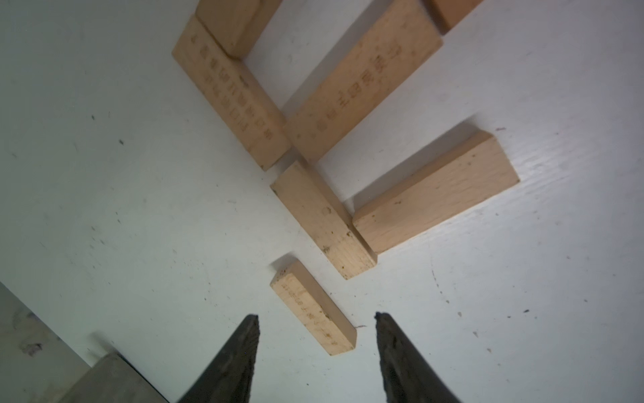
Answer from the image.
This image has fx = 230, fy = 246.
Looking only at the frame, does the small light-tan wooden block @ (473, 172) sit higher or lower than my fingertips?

higher

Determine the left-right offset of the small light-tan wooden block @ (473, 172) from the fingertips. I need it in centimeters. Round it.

7 cm right

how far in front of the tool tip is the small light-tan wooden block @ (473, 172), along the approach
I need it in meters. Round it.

0.03 m

